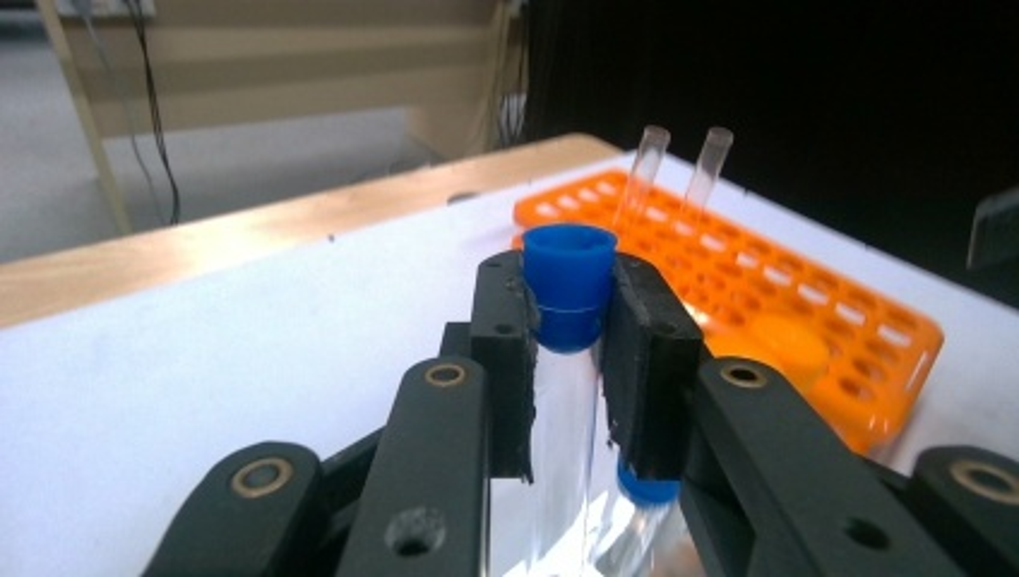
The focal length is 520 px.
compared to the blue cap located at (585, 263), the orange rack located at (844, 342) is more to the right in this shot.
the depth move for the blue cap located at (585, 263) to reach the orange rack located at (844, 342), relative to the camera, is farther
